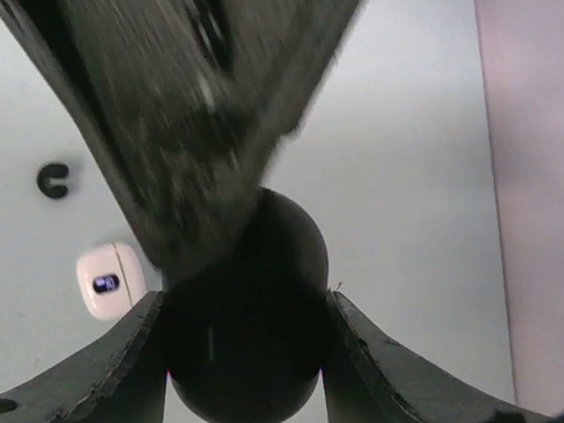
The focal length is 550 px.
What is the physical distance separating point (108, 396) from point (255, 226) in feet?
0.191

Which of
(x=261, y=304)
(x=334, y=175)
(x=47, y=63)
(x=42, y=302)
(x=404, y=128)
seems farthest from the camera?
(x=404, y=128)

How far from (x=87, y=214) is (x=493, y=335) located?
42.0cm

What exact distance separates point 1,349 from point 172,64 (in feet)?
1.181

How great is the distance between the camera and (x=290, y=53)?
71mm

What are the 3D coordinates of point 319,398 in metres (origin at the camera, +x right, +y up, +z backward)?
(0.032, -0.163, -0.475)

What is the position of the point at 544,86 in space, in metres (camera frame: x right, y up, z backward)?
(0.249, 0.119, -0.545)

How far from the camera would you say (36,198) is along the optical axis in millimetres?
385

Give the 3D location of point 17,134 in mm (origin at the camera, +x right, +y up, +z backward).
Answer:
(-189, 55, -383)

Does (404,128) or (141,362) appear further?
(404,128)

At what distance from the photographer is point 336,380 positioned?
12.1cm

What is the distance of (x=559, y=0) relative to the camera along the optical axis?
0.527 meters

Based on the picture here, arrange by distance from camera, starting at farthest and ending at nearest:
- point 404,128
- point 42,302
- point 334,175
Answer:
1. point 404,128
2. point 334,175
3. point 42,302

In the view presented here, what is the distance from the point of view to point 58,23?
0.073 metres

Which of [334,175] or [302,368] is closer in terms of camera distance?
[302,368]

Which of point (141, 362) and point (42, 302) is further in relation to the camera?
point (42, 302)

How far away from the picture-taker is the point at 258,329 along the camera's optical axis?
0.125 meters

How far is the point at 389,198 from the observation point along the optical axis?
529 mm

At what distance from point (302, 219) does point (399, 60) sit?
0.454m

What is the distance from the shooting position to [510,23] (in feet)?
1.879

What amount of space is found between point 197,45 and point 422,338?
503 millimetres

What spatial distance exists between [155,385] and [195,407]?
26 mm

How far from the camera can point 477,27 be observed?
0.605m
